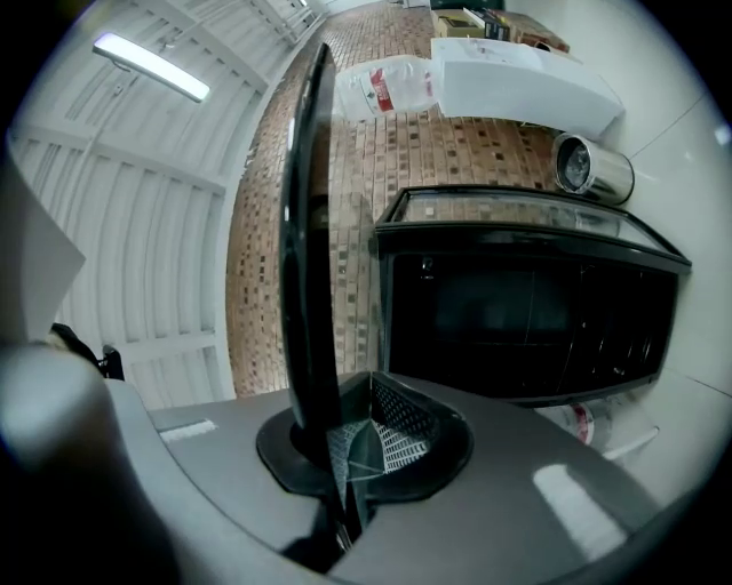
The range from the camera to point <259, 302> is 105.5 cm.
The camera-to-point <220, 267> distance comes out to 124.2 cm.
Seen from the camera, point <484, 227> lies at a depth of 24.5 cm.
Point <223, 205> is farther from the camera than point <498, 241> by 100.3 cm.
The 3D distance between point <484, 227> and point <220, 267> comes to 180.4 cm.
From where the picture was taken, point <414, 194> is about 52.2 cm away.
